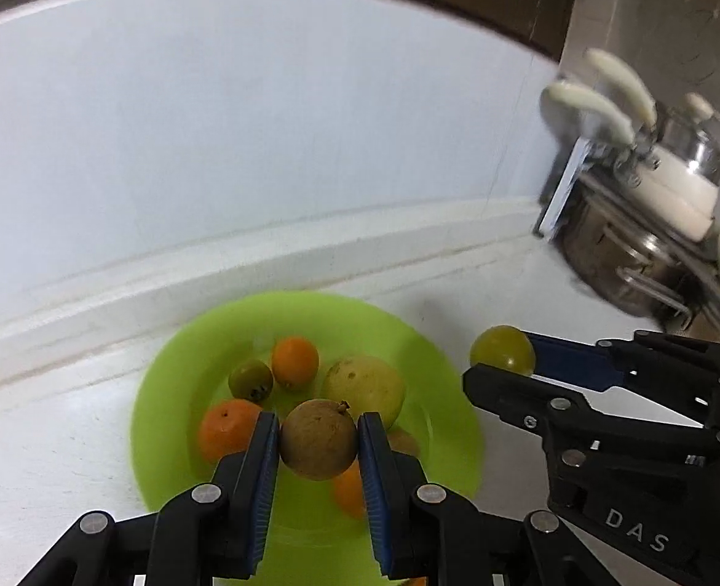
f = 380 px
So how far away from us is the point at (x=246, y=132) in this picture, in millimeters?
228 mm
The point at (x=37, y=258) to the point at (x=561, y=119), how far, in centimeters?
57.6 cm
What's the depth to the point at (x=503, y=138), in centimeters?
38.0 cm
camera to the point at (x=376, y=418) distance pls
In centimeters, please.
11.1 cm
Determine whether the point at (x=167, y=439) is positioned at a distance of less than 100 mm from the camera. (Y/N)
N
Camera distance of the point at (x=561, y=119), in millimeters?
417 mm
